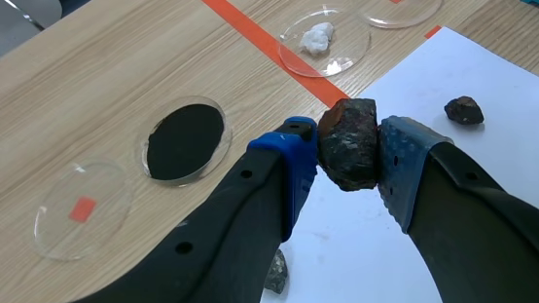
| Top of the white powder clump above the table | 1.6 centimetres |
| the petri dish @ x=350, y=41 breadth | 8.7 centimetres |
